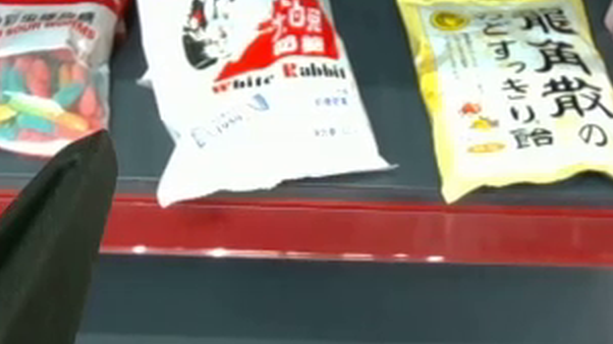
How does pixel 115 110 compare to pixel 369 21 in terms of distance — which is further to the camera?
pixel 369 21

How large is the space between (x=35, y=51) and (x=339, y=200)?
18.2 centimetres

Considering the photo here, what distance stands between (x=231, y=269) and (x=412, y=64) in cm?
33.8

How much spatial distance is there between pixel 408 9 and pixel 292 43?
0.099 metres

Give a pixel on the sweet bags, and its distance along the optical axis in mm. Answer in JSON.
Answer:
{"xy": [257, 43], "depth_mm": 347}

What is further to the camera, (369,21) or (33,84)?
(369,21)

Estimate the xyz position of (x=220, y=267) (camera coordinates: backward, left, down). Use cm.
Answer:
(-66.0, 8.4, 9.4)

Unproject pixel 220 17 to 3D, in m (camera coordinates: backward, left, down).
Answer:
(-0.352, 0.044, -0.080)

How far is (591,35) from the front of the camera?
0.407 metres

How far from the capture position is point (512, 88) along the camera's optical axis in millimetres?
358

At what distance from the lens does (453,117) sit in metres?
0.348

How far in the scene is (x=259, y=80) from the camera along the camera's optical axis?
1.103 feet

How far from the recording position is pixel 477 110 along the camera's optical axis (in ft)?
1.155

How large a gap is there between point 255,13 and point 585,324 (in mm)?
450

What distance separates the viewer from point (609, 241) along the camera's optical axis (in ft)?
1.111

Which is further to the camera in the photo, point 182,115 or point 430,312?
point 430,312

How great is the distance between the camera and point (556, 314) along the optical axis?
62.1cm

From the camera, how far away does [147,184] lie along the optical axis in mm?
341
